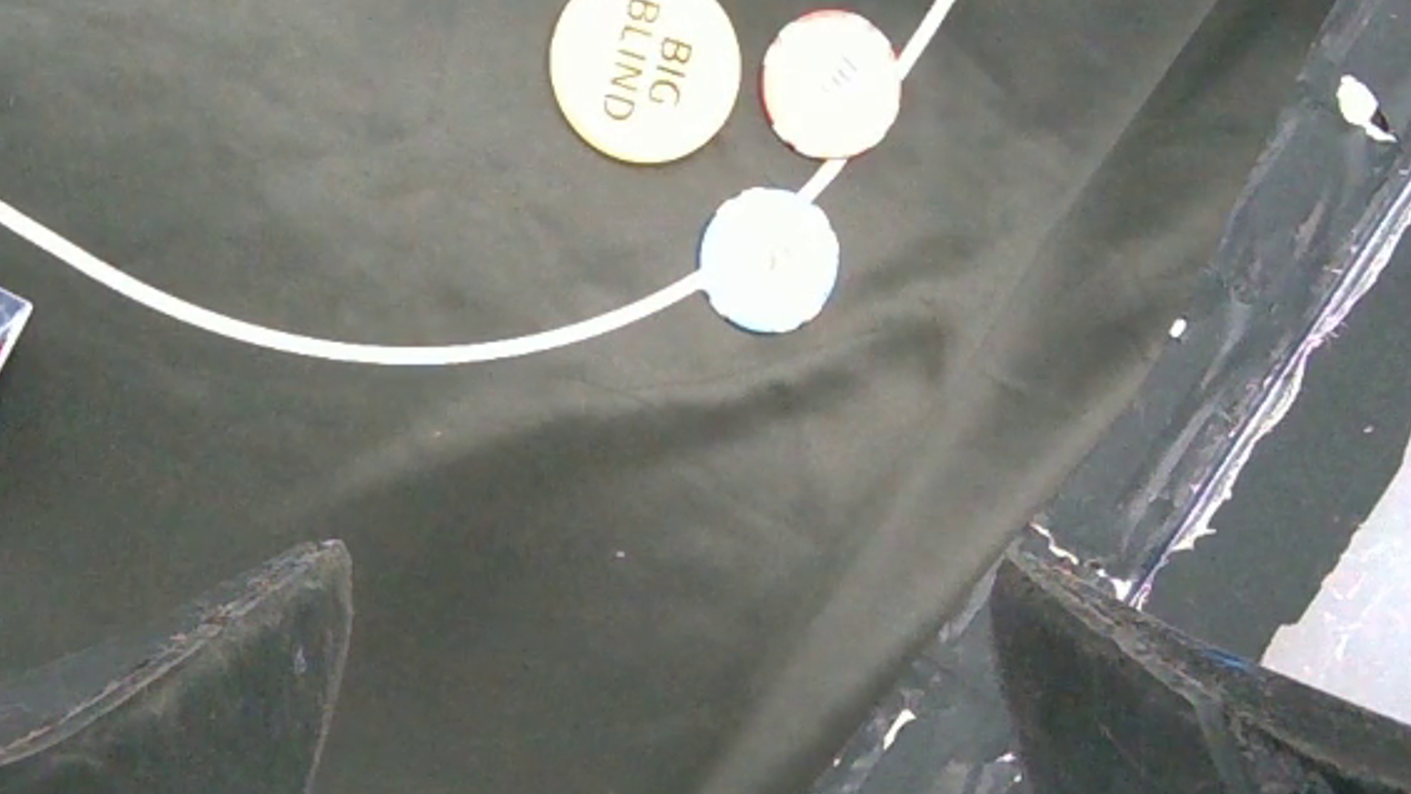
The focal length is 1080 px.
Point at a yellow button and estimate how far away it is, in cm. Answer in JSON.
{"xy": [645, 68], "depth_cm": 28.6}
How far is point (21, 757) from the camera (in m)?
0.08
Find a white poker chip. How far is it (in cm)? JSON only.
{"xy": [830, 68], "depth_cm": 29.7}
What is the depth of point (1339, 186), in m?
0.34
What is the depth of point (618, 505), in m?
0.30
